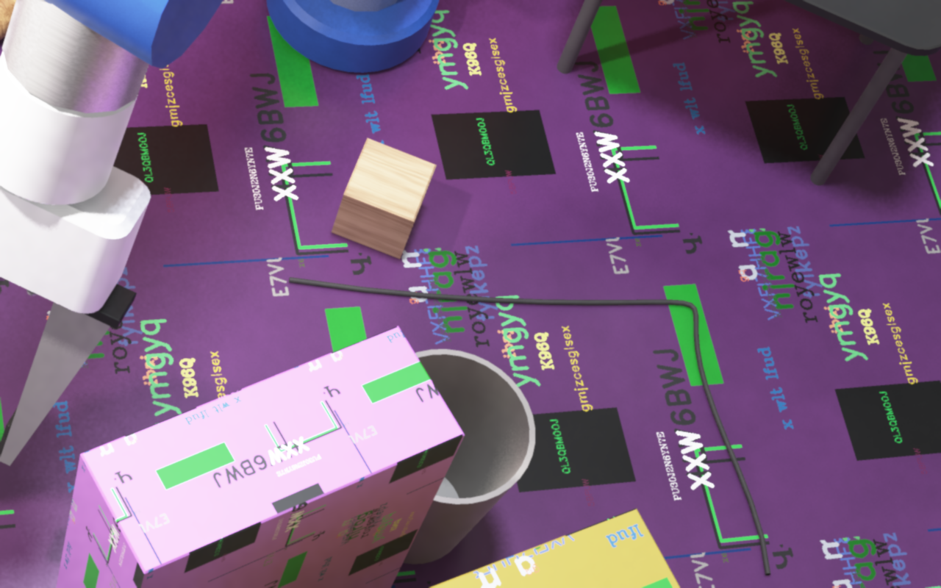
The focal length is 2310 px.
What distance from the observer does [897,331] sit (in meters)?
1.354

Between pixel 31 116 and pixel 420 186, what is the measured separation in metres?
0.375

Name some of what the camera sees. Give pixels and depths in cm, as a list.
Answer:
- block (383, 198): 127.0 cm

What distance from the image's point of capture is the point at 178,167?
1.299 metres

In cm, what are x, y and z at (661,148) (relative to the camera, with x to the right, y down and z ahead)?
(11.4, -8.7, 138.3)

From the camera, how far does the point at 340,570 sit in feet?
3.539

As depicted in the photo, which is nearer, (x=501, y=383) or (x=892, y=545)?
(x=501, y=383)

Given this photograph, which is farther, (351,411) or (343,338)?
(343,338)

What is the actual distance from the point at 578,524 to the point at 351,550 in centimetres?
21.1

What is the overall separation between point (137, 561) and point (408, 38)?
1.603ft

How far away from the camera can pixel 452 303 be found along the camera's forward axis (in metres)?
1.294

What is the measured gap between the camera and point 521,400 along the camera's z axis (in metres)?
1.154

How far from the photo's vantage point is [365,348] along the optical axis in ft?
3.339

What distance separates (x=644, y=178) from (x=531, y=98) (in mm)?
83

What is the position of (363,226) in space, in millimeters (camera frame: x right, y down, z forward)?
(-60, -38, 1285)

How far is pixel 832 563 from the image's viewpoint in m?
1.264

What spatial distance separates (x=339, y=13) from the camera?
133.6 cm

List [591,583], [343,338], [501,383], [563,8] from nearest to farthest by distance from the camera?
[591,583], [501,383], [343,338], [563,8]
